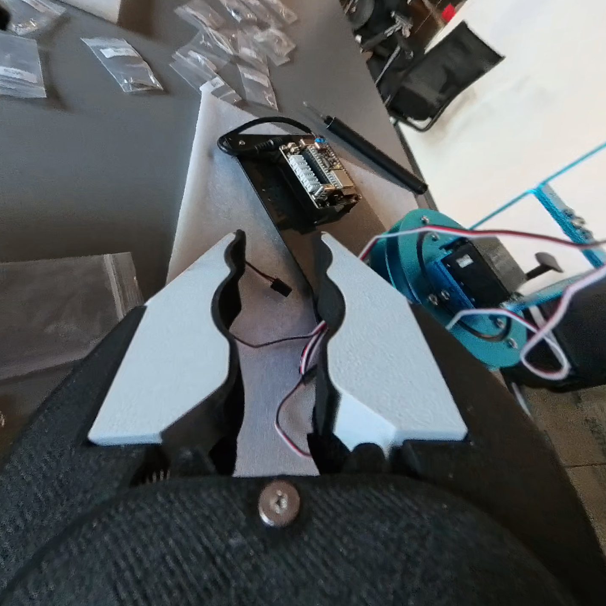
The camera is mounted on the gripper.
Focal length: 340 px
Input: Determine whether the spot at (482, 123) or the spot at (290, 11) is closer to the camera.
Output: spot at (290, 11)
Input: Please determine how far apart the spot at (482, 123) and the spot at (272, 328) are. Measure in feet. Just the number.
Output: 9.8
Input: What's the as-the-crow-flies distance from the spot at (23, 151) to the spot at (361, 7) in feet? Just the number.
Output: 11.4
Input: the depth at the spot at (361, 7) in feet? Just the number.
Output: 8.6
